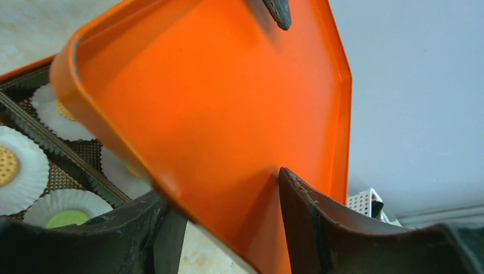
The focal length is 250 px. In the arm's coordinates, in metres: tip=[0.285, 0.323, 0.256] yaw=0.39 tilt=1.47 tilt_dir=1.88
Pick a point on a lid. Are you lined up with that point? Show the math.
Lid: at (217, 103)
Going straight down, the gripper lands at: (235, 172)
Error right in the picture ≈ -0.034 m
Error up in the picture ≈ 0.019 m
Picture right, in the arm's axes = (cos(yaw), sin(yaw)) = (cos(0.39), sin(0.39)) = (0.925, 0.380)
Picture up, in the arm's axes = (-sin(yaw), cos(yaw)) = (-0.380, 0.925)
Move = error right * picture right + error up * picture up = -0.034 * (0.925, 0.380) + 0.019 * (-0.380, 0.925) = (-0.039, 0.005) m
Goal = tip + move = (0.285, 0.323) + (-0.039, 0.005) = (0.246, 0.328) m
Length of the move = sqrt((-0.039)^2 + 0.005^2) = 0.039 m
Lined up (within 0.02 m)? 0.039 >= 0.02, so no
